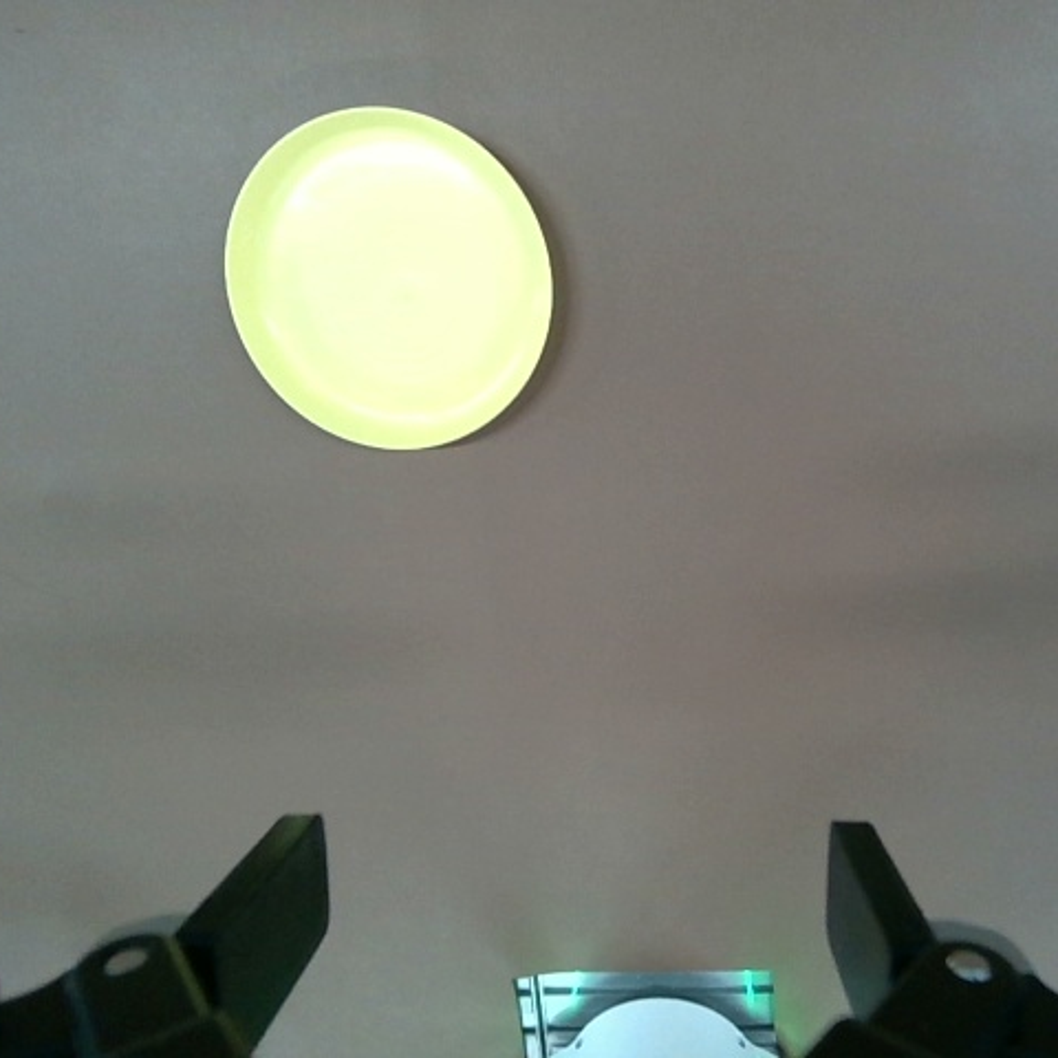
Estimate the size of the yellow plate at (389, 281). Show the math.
Real size ~ 18.5 cm
Opposite edges: (265, 155), (510, 400)
Size in pixels = sqrt((510 - 265)**2 + (400 - 155)**2) = 346 px
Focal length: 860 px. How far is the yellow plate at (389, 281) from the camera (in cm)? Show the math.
Depth = focal length * real size / size in pixels = 860 * 18.5 / 346 = 46.0 cm
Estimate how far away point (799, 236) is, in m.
0.477
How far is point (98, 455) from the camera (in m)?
0.530
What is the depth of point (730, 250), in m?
0.481
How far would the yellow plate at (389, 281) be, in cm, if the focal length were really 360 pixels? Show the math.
Depth = focal length * real size / size in pixels = 360 * 18.5 / 346 = 19.2 cm
